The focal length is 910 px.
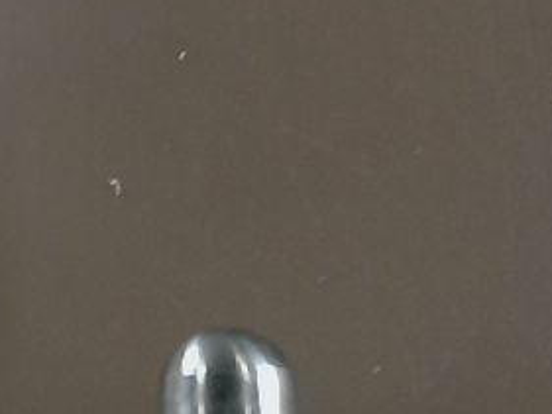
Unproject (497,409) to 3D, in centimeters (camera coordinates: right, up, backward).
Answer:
(7.6, -7.0, -32.3)

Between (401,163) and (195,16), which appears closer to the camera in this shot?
(401,163)

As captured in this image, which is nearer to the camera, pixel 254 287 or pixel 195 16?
pixel 254 287

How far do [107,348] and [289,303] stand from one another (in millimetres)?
71

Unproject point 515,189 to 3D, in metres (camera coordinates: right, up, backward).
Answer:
(0.087, 0.006, -0.348)

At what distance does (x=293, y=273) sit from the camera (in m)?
0.342

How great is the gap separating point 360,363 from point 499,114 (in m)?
0.109

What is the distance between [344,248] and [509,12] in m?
0.115

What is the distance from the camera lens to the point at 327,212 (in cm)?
34.9

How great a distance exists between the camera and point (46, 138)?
0.367 meters

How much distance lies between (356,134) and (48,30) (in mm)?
138

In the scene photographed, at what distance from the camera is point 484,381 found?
32.6cm

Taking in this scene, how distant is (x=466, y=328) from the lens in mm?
333

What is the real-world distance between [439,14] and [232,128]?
93 millimetres

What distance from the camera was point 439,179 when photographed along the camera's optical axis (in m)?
0.351

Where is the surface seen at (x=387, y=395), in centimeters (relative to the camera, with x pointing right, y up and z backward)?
(3.9, -6.7, -32.7)

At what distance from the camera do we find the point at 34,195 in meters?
0.359

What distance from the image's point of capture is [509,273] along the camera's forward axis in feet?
1.108

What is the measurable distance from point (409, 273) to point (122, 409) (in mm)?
116

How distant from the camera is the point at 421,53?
368 mm
